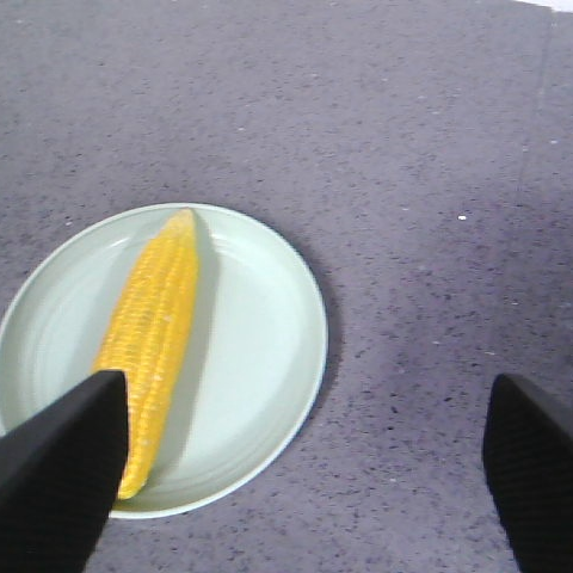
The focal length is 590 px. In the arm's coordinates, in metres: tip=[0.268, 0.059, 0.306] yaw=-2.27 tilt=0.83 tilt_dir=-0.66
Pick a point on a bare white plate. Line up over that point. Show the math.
Bare white plate: pixel (247, 387)
Going straight down, the gripper lands at: (318, 506)
Offset right in the picture ≈ -0.043 m
Offset up in the picture ≈ 0.067 m
Picture right, in the arm's axes = (cos(yaw), sin(yaw)) = (cos(-2.27), sin(-2.27)) = (-0.644, -0.765)
Picture up, in the arm's axes = (-sin(yaw), cos(yaw)) = (0.765, -0.644)
Move = offset right × picture right + offset up × picture up = -0.043 × (-0.644, -0.765) + 0.067 × (0.765, -0.644) = (0.079, -0.010) m
New position = tip + move = (0.268, 0.059) + (0.079, -0.010) = (0.347, 0.049) m
Distance to move = √(0.079² + (-0.010)²) = 0.080 m
Lined up before the move (within 0.02 m)? 0.080 ≥ 0.02, so no
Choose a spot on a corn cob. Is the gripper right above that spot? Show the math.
Corn cob: pixel (143, 345)
Going straight down, the gripper lands at: (318, 506)
Offset right in the picture ≈ -0.096 m
Offset up in the picture ≈ 0.079 m
Picture right, in the arm's axes = (cos(yaw), sin(yaw)) = (cos(-2.27), sin(-2.27)) = (-0.644, -0.765)
Picture up, in the arm's axes = (-sin(yaw), cos(yaw)) = (0.765, -0.644)
Move = offset right × picture right + offset up × picture up = -0.096 × (-0.644, -0.765) + 0.079 × (0.765, -0.644) = (0.122, 0.023) m
New position = tip + move = (0.268, 0.059) + (0.122, 0.023) = (0.390, 0.082) m
Distance to move = √(0.122² + 0.023²) = 0.124 m
Lined up (within 0.02 m)? 0.124 ≥ 0.02, so no
